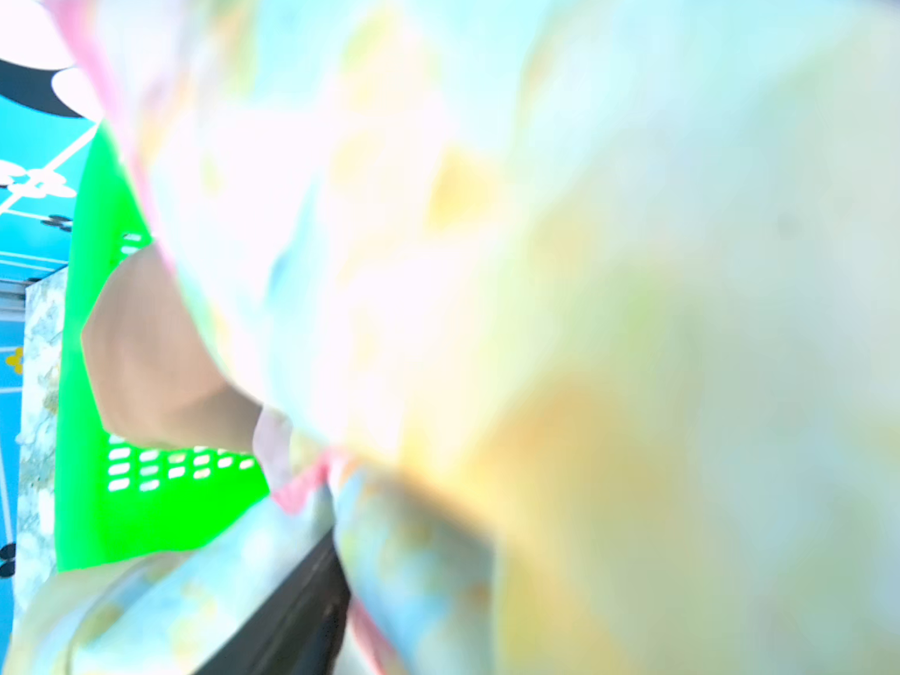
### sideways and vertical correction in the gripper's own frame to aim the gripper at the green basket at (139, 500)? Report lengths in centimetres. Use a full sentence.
The in-plane displacement from the gripper axis to the green basket at (139, 500) amounts to 17.7 cm left and 7.8 cm down.

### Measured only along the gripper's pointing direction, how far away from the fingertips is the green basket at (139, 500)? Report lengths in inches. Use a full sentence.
Along where the gripper points, the separation between its tips and the green basket at (139, 500) is 3.0 in.

